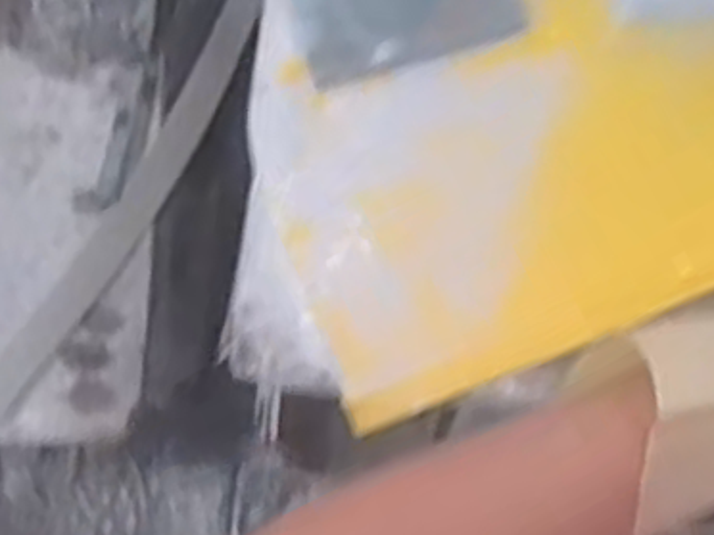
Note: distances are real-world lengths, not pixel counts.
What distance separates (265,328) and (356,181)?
76mm

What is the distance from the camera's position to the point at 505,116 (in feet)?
1.66

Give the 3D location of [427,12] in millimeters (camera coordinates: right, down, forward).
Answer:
(32, -115, 516)

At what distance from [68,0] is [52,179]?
0.18 meters

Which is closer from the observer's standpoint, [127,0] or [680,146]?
[680,146]

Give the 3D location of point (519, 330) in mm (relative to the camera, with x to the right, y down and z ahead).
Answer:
(72, 28, 502)

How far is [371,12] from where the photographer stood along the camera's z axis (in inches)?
20.50

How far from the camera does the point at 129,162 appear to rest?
1.09 m

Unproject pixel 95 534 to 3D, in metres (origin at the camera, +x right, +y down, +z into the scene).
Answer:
(-0.285, 0.293, 1.280)

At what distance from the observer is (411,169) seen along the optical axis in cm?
50.5

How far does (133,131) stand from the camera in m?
1.09

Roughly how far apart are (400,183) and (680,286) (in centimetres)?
13.4

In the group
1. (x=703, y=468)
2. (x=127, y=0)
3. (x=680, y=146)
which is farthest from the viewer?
(x=127, y=0)

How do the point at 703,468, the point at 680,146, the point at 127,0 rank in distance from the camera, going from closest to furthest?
1. the point at 703,468
2. the point at 680,146
3. the point at 127,0

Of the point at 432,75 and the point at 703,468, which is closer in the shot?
the point at 703,468

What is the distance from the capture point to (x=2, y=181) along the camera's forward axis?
43.53 inches

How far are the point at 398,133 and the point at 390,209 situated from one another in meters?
0.04

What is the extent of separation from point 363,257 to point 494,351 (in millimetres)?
71

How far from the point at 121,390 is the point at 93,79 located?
12.28 inches

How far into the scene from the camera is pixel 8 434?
1040 mm

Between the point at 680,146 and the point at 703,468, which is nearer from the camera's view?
the point at 703,468

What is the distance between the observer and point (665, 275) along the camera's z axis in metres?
0.50

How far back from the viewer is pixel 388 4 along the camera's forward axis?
520 mm
